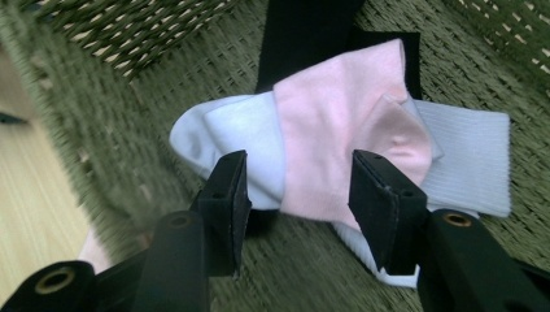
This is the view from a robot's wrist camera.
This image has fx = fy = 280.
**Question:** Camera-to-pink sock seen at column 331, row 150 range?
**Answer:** about 169 millimeters

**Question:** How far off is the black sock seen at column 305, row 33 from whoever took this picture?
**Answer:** about 216 millimeters

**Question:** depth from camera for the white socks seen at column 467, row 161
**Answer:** about 183 millimeters

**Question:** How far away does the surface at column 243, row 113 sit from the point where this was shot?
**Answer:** about 187 millimeters

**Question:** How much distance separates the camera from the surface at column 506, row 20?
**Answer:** about 191 millimeters

